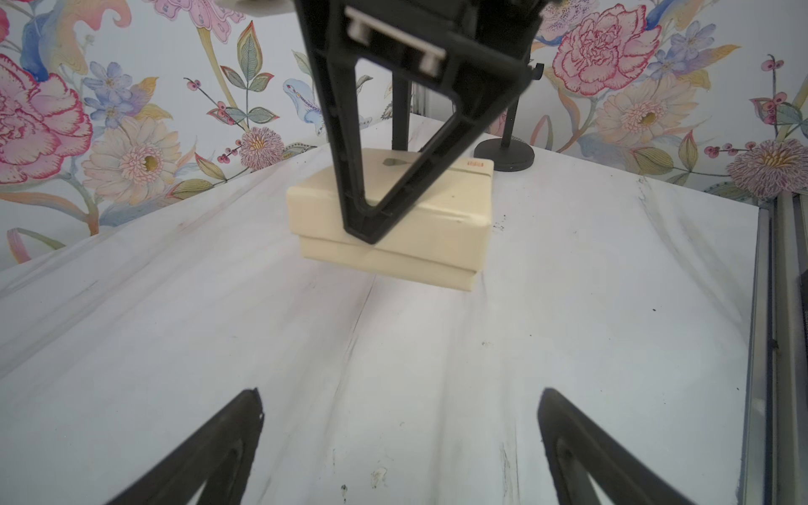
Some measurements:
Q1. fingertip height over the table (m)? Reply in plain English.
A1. The drop is 0.14 m.

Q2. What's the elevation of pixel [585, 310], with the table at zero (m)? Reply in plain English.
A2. Its height is 0.00 m.

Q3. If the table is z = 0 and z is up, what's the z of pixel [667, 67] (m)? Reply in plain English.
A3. Its height is 0.13 m.

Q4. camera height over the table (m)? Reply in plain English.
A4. It's 0.24 m up.

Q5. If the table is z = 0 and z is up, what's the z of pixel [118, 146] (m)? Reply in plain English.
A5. Its height is 0.10 m.

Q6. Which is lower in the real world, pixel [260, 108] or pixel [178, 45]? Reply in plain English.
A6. It's pixel [260, 108].

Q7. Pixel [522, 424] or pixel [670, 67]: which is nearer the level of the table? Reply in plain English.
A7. Pixel [522, 424] is lower.

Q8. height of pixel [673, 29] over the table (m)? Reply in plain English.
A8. It's 0.18 m up.

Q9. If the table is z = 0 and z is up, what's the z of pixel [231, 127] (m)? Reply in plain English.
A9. Its height is 0.08 m.

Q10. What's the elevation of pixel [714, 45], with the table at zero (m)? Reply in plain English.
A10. It's 0.16 m up.

